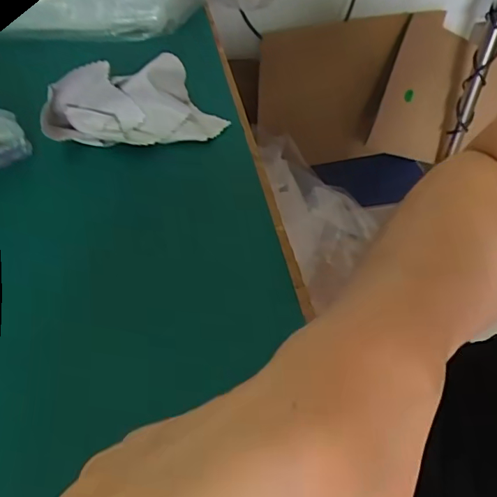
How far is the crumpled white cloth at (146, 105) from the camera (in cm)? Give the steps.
Endpoints: (45, 135), (227, 120)
Actual size ≈ 11.6 cm
Size in the image = sqrt((227 - 45)^2 + (135 - 120)^2) = 183 px
Focal length ≈ 510 px
Distance = focal length * actual size / size in the image = 510 * 11.6 / 183 = 32.3 cm
